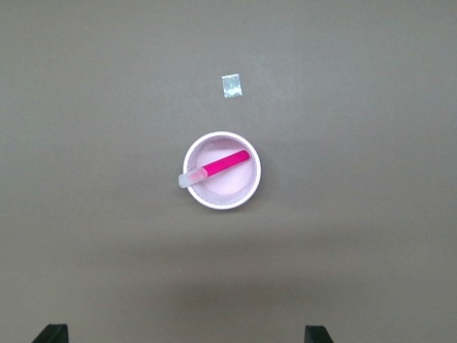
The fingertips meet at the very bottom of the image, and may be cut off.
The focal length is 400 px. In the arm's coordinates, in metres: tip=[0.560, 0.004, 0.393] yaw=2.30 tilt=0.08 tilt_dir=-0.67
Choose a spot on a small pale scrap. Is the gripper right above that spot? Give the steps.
Small pale scrap: pixel (232, 86)
Where the gripper would land: (227, 204)
Gap right in the picture ≈ 0.007 m
Gap up in the picture ≈ 0.152 m
Picture right, in the arm's axes = (cos(yaw), sin(yaw)) = (cos(2.30), sin(2.30)) = (-0.666, 0.746)
Picture up, in the arm's axes = (-sin(yaw), cos(yaw)) = (-0.746, -0.666)
Move = gap right × picture right + gap up × picture up = 0.007 × (-0.666, 0.746) + 0.152 × (-0.746, -0.666) = (-0.118, -0.096) m
Goal = tip + move = (0.560, 0.004) + (-0.118, -0.096) = (0.442, -0.092) m
Distance to move = √((-0.118)² + (-0.096)²) = 0.152 m
Lined up (within 0.02 m)? 0.152 ≥ 0.02, so no
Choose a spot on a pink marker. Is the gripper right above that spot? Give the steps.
Pink marker: pixel (200, 174)
Where the gripper would land: (227, 204)
Gap right in the picture ≈ -0.033 m
Gap up in the picture ≈ 0.039 m
Picture right, in the arm's axes = (cos(yaw), sin(yaw)) = (cos(2.30), sin(2.30)) = (-0.666, 0.746)
Picture up, in the arm's axes = (-sin(yaw), cos(yaw)) = (-0.746, -0.666)
Move = gap right × picture right + gap up × picture up = -0.033 × (-0.666, 0.746) + 0.039 × (-0.746, -0.666) = (-0.007, -0.051) m
Goal = tip + move = (0.560, 0.004) + (-0.007, -0.051) = (0.553, -0.047) m
Distance to move = √((-0.007)² + (-0.051)²) = 0.051 m
Lined up (within 0.02 m)? 0.051 ≥ 0.02, so no
